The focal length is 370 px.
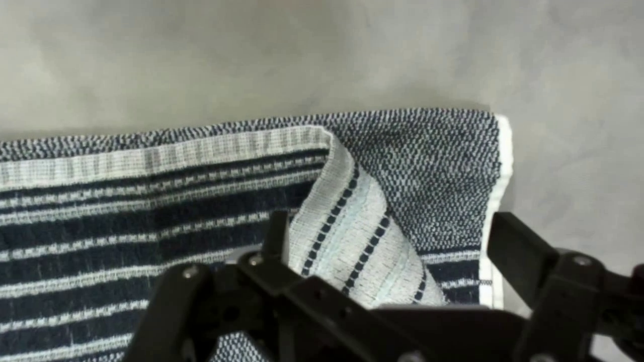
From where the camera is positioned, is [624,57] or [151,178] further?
[624,57]

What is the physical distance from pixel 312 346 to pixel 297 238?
0.367 ft

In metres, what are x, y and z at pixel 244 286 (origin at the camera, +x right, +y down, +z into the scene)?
(-0.023, 0.031, 0.111)

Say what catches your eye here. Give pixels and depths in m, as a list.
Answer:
- white hem [496,193]: 0.231 m
- gray towel [200,199]: 0.209 m

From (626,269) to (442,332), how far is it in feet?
0.95

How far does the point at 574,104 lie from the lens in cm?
25.6

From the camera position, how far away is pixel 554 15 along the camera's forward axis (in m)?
0.24

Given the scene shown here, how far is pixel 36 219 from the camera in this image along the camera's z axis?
0.20m

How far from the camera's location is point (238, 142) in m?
0.21

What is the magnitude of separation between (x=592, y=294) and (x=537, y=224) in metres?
0.19

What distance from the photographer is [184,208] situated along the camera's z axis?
8.21 inches

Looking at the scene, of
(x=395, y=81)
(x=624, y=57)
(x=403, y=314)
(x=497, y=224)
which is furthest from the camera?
(x=624, y=57)

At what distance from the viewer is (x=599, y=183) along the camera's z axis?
270 millimetres

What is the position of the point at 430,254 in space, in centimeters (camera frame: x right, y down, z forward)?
(7.1, 4.6, 24.1)

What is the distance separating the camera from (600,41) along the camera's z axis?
25.3 cm

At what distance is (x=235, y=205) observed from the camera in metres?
0.21

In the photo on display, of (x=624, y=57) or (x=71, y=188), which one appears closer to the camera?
(x=71, y=188)

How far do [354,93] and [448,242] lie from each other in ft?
0.37
